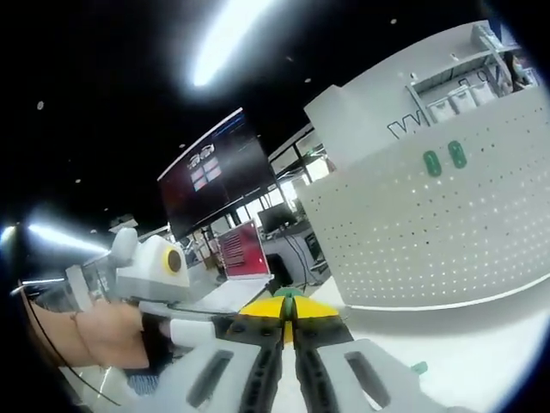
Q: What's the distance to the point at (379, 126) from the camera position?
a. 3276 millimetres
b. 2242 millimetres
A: b.
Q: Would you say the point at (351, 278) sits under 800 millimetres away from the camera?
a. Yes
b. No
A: a.
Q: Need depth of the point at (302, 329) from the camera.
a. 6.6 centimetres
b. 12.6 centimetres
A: a.
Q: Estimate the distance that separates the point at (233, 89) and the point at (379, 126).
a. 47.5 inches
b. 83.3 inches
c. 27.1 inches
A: b.
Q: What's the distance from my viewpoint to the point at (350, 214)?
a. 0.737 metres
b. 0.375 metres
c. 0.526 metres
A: b.
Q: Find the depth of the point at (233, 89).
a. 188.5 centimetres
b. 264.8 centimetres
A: a.
